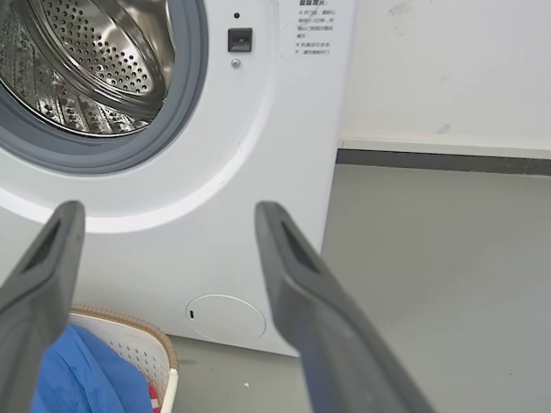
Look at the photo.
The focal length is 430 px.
> Need depth of the spot at (447, 87) from the camera.
About 103.8 cm.
> The spot at (149, 13) and the spot at (542, 225): which of them is farther from the lens?
the spot at (542, 225)
> What is the direct line distance between the spot at (168, 232) and the spot at (542, 225)?
~81.1 cm
> How far does the spot at (99, 164) lie from the point of view of this shot?
Approximately 50.3 cm.
> What distance separates the spot at (168, 232) from the camera?
53.6 cm, roughly.
> Work out how far the spot at (163, 61) is from the camera's viewpoint.
The camera is 78.6 cm from the spot at (163, 61).
> What is the distance between the spot at (131, 64) and the spot at (99, 164), measured point to point?
About 38.8 cm apart.
